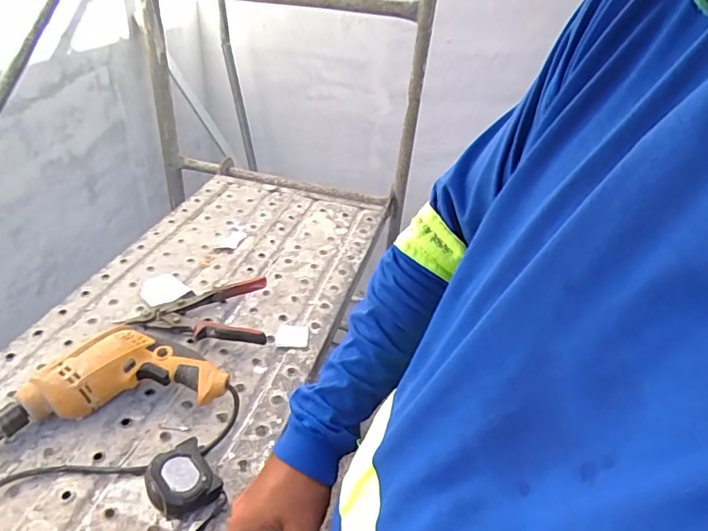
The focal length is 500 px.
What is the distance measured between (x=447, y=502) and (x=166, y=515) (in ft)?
1.21

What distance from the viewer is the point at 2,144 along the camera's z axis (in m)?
0.85

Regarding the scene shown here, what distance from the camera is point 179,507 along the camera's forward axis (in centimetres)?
48.0

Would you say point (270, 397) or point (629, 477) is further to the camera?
point (270, 397)

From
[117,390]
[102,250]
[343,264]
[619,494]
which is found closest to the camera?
[619,494]

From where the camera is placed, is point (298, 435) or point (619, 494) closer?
point (619, 494)

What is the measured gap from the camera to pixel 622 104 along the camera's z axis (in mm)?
221

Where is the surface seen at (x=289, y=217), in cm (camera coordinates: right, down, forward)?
(-13.9, -10.1, 104.3)

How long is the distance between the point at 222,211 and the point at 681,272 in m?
0.96

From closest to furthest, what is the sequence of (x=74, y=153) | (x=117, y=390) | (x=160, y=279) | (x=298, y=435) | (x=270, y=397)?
(x=298, y=435), (x=117, y=390), (x=270, y=397), (x=160, y=279), (x=74, y=153)

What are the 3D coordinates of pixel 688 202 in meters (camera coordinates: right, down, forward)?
(0.107, -0.020, 0.169)

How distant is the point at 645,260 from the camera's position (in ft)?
0.58

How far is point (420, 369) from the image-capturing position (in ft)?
1.00

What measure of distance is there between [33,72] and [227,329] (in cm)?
66.5

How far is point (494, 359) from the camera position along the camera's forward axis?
0.23m

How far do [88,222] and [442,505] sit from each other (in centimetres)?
116.9

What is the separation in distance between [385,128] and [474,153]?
44.44 inches

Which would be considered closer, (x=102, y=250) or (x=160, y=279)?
(x=160, y=279)

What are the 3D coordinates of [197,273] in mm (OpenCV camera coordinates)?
(-277, 14, 857)

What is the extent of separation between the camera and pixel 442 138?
141.3 centimetres

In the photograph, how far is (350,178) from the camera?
5.236 feet

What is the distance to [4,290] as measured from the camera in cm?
95.3

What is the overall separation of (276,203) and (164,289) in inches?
14.46
